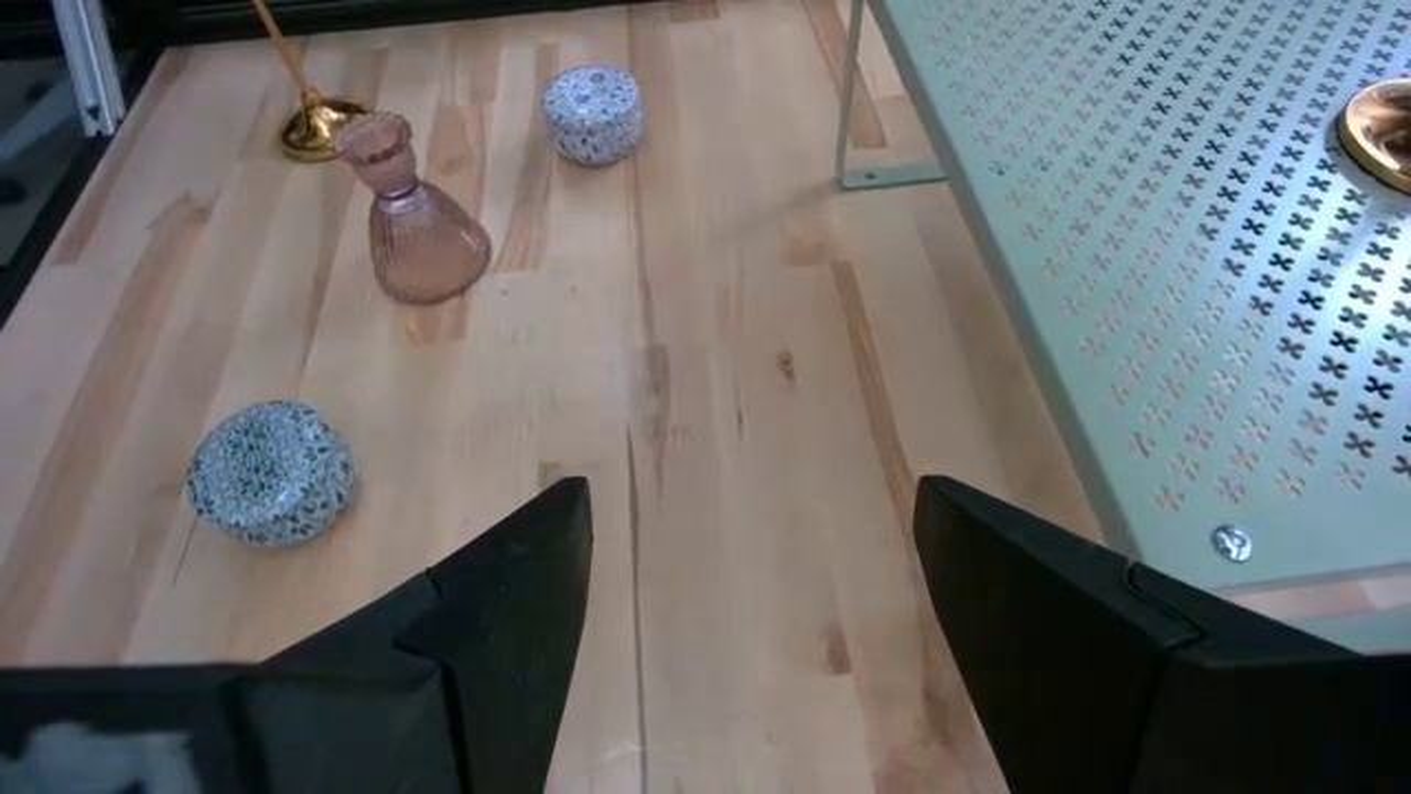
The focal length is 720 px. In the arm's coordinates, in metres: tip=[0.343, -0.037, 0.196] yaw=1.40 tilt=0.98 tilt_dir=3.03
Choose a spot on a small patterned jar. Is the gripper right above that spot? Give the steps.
Small patterned jar: at (589, 95)
Where the gripper would land: (777, 751)
Error right in the image: about -0.096 m
Error up in the image: about 0.361 m
Image right, in the arm's axes = (cos(yaw), sin(yaw)) = (cos(1.40), sin(1.40)) = (0.170, 0.985)
Image up, in the arm's axes = (-sin(yaw), cos(yaw)) = (-0.985, 0.170)
Move = error right * image right + error up * image up = -0.096 * (0.170, 0.985) + 0.361 * (-0.985, 0.170) = (-0.372, -0.033) m
Goal = tip + move = (0.343, -0.037) + (-0.372, -0.033) = (-0.029, -0.070) m
Distance to move = sqrt((-0.372)^2 + (-0.033)^2) = 0.373 m
Lined up (within 0.02 m)? 0.373 >= 0.02, so no
